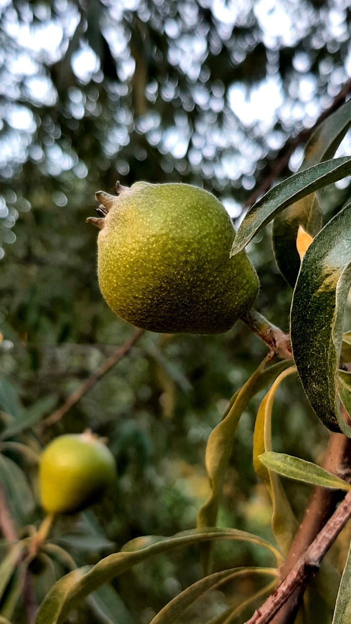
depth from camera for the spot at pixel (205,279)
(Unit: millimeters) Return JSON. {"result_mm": 152}
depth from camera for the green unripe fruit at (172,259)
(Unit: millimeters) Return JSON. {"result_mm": 149}
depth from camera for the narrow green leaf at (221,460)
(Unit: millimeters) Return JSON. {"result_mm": 169}
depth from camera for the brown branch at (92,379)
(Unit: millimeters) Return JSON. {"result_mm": 354}
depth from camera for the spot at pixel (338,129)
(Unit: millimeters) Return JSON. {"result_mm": 174}
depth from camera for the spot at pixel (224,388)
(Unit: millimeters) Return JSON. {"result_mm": 433}
